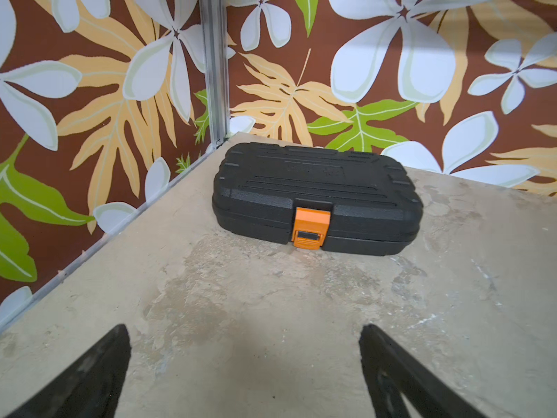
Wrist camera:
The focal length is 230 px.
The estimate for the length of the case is 23.1 centimeters.
